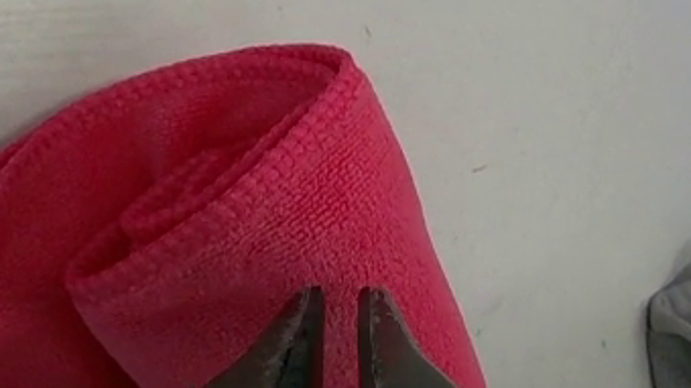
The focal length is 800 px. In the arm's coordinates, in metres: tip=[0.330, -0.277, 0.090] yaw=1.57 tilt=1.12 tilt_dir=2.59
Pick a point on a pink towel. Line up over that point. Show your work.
Pink towel: at (232, 202)
Going straight down, the gripper lands at: (122, 269)
Offset right in the image: about -0.016 m, after correcting for the viewing angle (in raw pixels, the point is right of the landing spot)
Offset up in the image: about 0.018 m
Image right, in the arm's axes = (cos(yaw), sin(yaw)) = (cos(1.57), sin(1.57)) = (0.001, 1.000)
Image up, in the arm's axes = (-sin(yaw), cos(yaw)) = (-1.000, 0.001)
Move = offset right * image right + offset up * image up = -0.016 * (0.001, 1.000) + 0.018 * (-1.000, 0.001) = (-0.018, -0.016) m
Goal = tip + move = (0.330, -0.277) + (-0.018, -0.016) = (0.312, -0.293) m
Distance to move = sqrt((-0.018)^2 + (-0.016)^2) = 0.024 m
Lined up before moving (within 0.02 m)? 0.024 >= 0.02, so no
